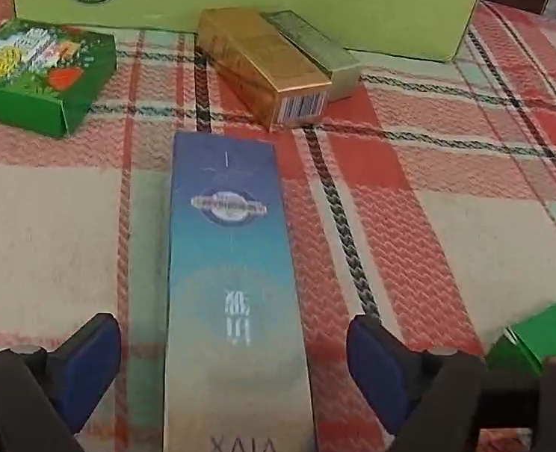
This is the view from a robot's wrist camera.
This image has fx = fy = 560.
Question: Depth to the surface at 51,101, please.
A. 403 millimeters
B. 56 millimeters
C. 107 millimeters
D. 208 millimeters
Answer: D

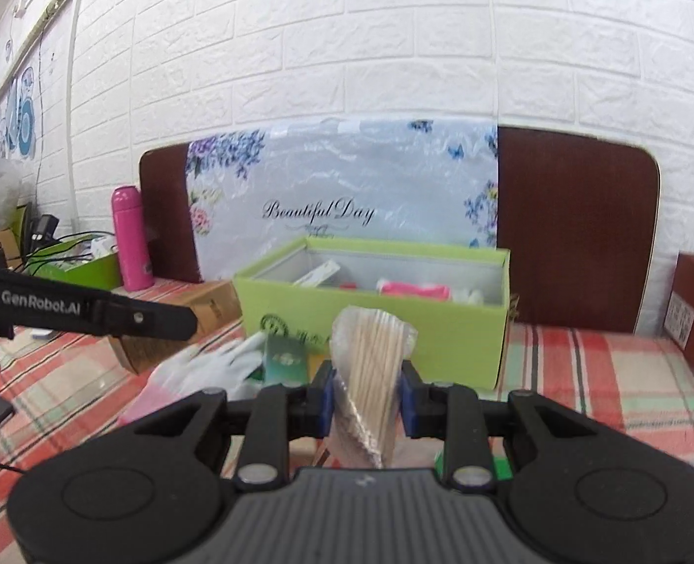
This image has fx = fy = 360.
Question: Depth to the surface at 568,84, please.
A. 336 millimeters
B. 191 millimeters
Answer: A

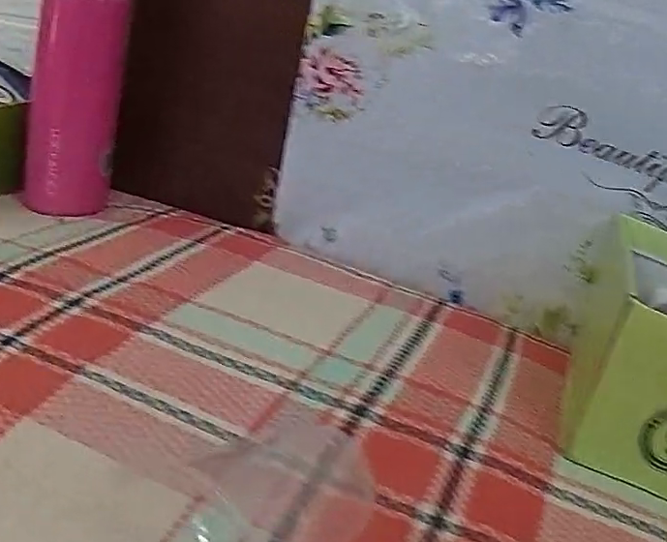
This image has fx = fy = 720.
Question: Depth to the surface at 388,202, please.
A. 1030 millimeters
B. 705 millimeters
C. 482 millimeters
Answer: C

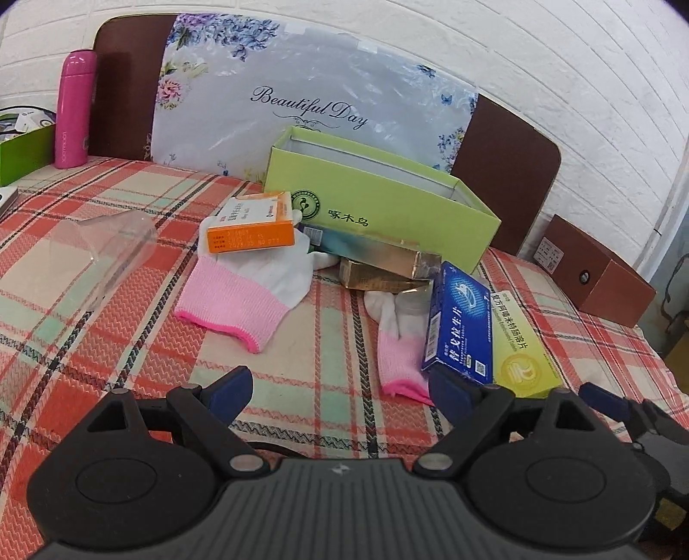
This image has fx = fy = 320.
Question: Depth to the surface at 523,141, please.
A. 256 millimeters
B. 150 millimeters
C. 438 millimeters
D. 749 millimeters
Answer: C

